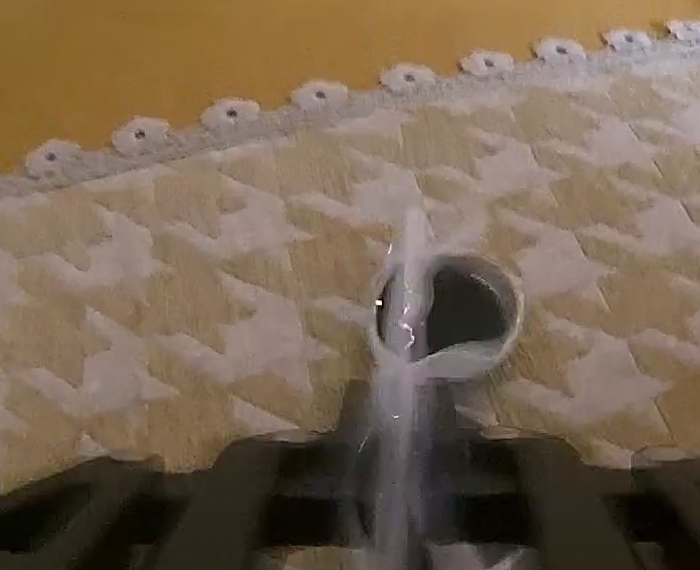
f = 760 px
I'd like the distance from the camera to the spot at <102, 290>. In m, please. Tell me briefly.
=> Along the camera's viewing axis, the spot at <102, 290> is 0.227m out.
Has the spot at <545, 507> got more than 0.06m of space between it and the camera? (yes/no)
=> yes
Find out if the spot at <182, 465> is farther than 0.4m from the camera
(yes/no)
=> no
